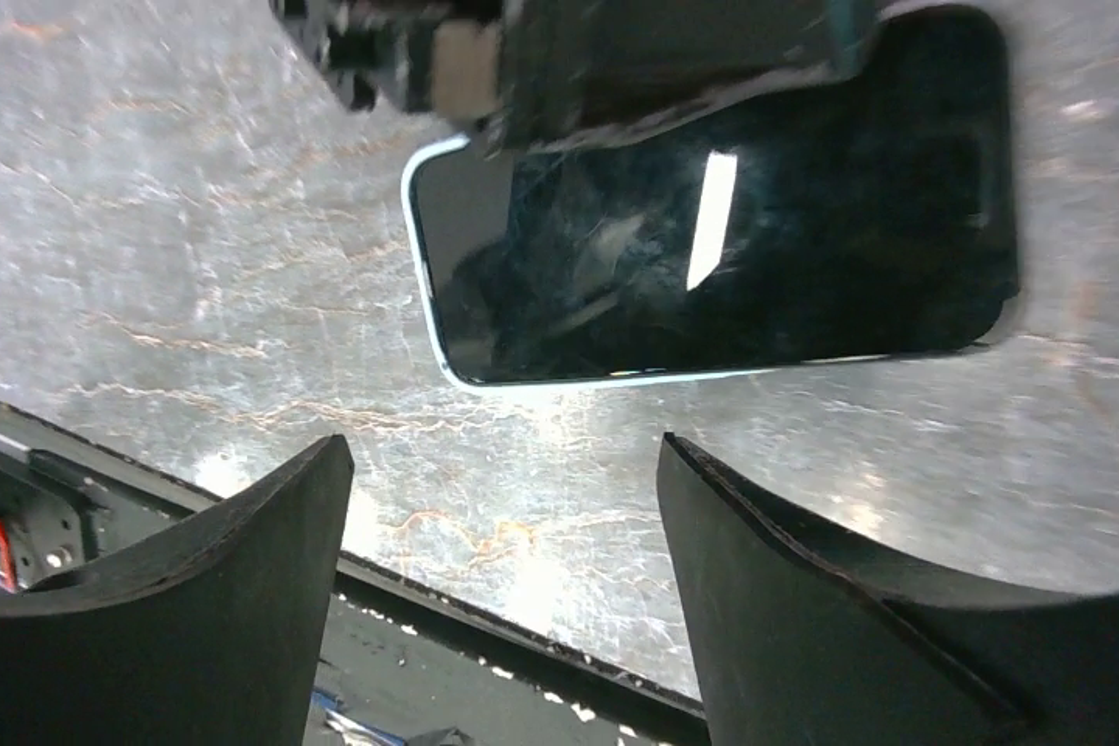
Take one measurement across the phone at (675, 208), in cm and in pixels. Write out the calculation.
Physical size ≈ 15.2 cm
Endpoints: (411, 234), (1011, 177)
Apparent size = √((1011 − 411)² + (234 − 177)²) = 603 px
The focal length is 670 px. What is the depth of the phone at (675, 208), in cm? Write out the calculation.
Distance from the camera = focal length × physical size / apparent size = 670 × 15.2 / 603 = 16.9 cm
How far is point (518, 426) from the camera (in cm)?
22.0
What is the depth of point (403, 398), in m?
0.237
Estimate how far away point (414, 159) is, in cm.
19.8
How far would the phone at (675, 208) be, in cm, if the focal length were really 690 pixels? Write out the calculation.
Distance from the camera = focal length × physical size / apparent size = 690 × 15.2 / 603 = 17.4 cm
